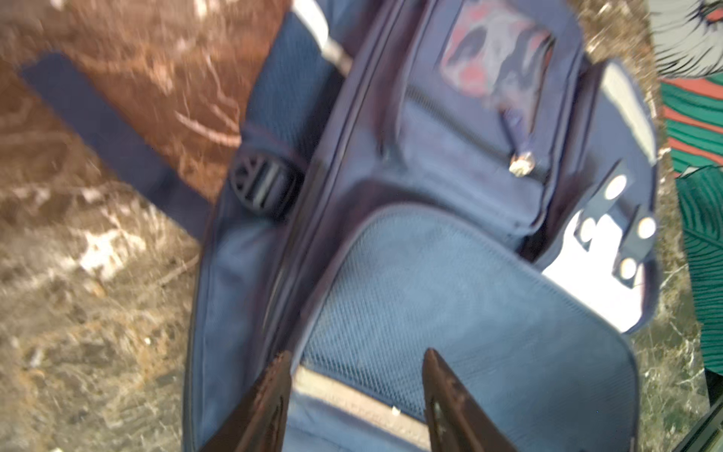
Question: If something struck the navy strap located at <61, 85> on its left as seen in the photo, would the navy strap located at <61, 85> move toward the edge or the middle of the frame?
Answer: The middle

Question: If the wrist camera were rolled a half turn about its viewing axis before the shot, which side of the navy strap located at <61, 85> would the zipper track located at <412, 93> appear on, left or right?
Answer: Left

